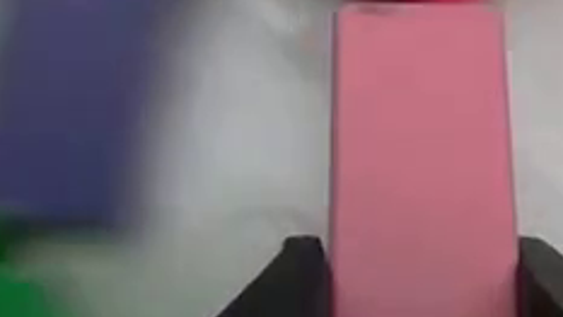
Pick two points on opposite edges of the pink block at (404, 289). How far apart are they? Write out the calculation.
Actual size ≈ 2.1 cm
Endpoints: (334, 289), (513, 289)
Apparent size = 513 - 334 = 179 px
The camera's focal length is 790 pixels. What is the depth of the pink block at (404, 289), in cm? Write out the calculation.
Depth = focal length · actual size / apparent size = 790 · 2.1 / 179 = 9.3 cm
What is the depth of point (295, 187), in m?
0.135
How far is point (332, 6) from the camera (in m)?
0.143
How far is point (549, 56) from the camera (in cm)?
14.0
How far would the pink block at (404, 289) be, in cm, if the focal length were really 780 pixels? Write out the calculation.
Depth = focal length · actual size / apparent size = 780 · 2.1 / 179 = 9.2 cm
